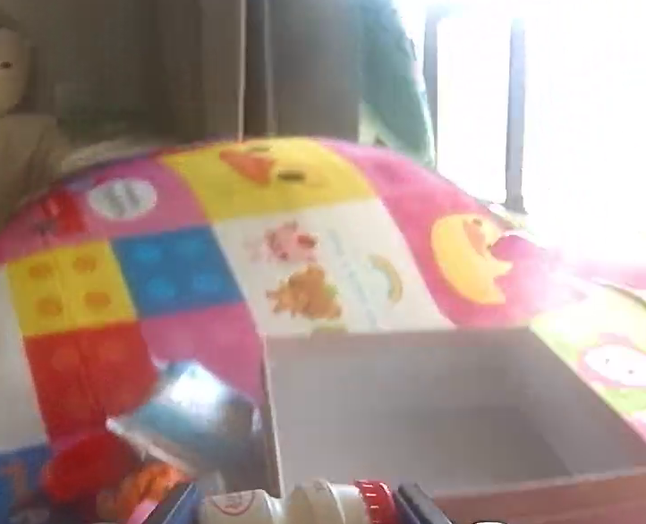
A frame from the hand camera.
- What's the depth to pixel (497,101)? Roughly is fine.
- 3030 mm
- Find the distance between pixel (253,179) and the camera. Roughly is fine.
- 714 mm
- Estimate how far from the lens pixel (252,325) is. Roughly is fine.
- 580 mm
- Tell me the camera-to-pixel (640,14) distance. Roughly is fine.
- 2097 mm
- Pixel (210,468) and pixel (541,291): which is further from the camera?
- Pixel (541,291)
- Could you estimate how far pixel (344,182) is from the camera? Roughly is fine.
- 742 mm
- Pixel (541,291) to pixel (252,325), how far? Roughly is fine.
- 350 mm
